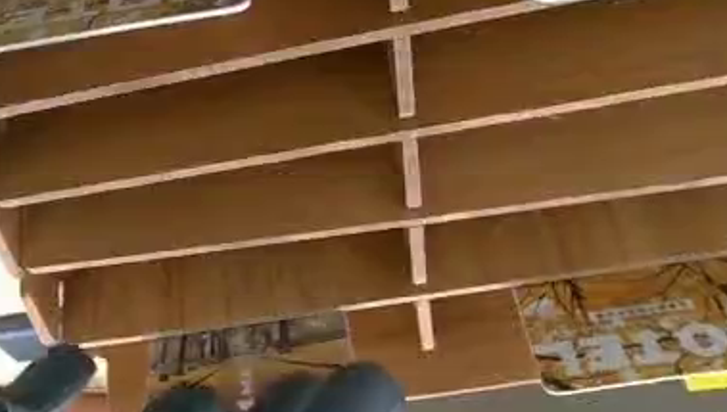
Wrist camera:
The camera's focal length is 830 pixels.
**Question:** Let me know the depth of point column 691, row 286. In inches, please. Number only.
**Answer:** 8.6

**Question:** How far does the camera sit from point column 547, row 284 (inches)? Number only.
**Answer:** 8.8

**Question:** How far is point column 426, row 347 located from point column 687, row 68 (inches)? Number only.
**Answer:** 3.8

**Question:** What's the camera's distance to point column 449, row 169 (inches)? Number only.
**Answer:** 8.2

**Question:** Depth to point column 687, row 68, please. In inches, please. Number only.
**Answer:** 7.6

**Question:** Depth to point column 365, row 127, please. In inches, please. Number only.
**Answer:** 7.5

**Question:** How far into the scene is point column 426, row 347, counting from the camera (inches)? Number only.
**Answer:** 9.3

**Question:** What's the depth to point column 482, row 261 (inches)? Number only.
**Answer:** 8.8

